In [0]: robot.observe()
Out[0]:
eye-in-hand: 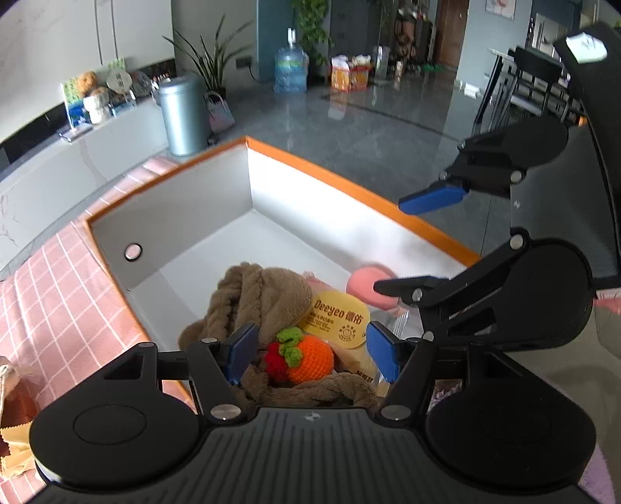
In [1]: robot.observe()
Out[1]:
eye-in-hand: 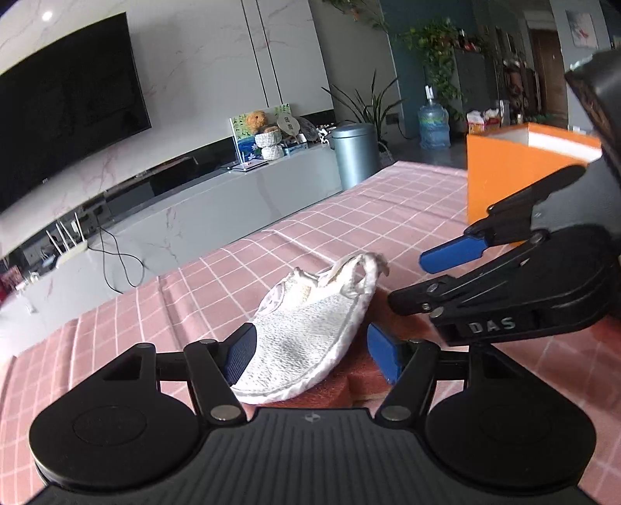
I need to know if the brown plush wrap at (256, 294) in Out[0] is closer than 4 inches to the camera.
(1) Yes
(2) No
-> (2)
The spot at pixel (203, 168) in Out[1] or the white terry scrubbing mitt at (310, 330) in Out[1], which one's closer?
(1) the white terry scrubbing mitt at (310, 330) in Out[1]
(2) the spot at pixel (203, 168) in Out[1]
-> (1)
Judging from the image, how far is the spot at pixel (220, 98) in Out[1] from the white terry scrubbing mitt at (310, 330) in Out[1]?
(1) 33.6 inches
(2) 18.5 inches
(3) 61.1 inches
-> (3)
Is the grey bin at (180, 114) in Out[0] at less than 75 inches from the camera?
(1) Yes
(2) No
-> (1)
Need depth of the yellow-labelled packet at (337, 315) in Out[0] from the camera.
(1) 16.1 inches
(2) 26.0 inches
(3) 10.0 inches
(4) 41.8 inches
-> (3)
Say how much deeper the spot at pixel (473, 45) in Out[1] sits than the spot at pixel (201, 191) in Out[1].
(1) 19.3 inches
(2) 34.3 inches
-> (2)
